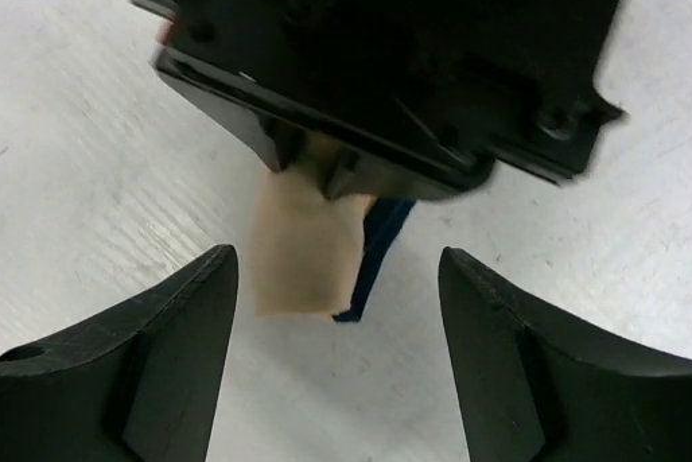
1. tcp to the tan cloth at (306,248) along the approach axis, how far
0.8 cm
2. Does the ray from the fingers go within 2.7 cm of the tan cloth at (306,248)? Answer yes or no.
Yes
